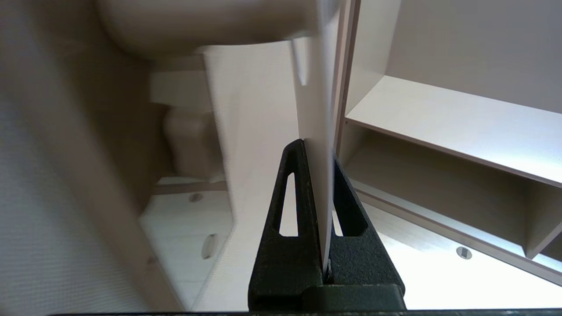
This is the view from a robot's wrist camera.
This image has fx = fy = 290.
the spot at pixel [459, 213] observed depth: 113.8 cm.
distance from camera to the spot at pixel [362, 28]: 91.2 cm.
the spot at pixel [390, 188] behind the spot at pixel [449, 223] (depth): 18.8 cm.
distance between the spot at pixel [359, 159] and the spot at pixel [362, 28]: 70.0 cm.
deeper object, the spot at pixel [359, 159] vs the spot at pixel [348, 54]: The spot at pixel [359, 159].
